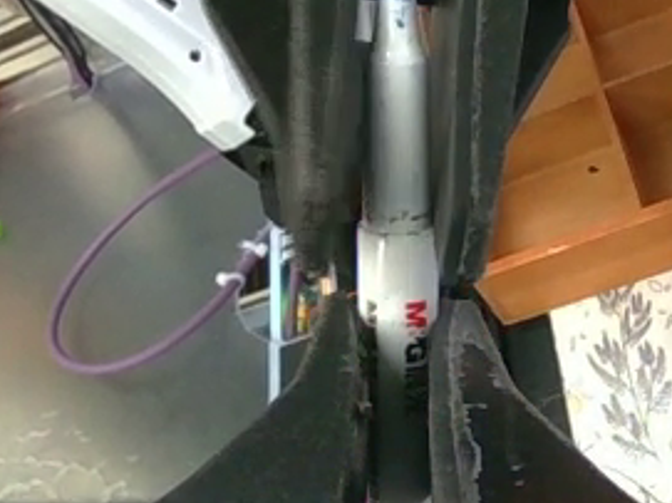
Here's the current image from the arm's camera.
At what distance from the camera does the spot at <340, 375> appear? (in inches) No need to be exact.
Approx. 4 in.
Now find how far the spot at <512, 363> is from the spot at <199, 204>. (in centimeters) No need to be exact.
Approx. 26 cm.
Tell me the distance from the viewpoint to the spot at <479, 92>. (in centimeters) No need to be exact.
Approx. 12 cm.
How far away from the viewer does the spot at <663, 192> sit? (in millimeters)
Approx. 551 mm.
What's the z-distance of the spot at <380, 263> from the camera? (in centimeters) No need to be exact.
Approx. 13 cm.
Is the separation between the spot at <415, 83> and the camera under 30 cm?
Yes.
